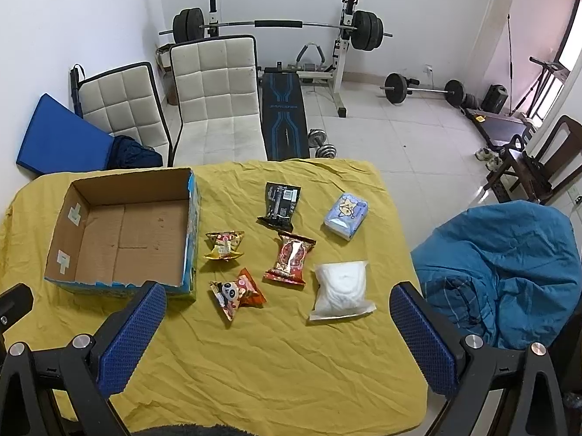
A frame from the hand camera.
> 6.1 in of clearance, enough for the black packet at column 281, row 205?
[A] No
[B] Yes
[B]
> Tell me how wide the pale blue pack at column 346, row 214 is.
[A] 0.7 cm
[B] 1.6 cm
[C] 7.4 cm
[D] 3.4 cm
[C]
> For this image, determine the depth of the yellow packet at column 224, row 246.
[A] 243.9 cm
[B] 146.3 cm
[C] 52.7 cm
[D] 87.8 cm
[C]
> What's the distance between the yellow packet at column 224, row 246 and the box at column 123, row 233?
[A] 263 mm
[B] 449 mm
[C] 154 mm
[A]
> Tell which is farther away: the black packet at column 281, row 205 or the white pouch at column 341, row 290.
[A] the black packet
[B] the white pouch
[A]
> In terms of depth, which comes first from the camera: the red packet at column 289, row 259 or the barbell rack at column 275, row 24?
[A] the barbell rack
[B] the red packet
[B]
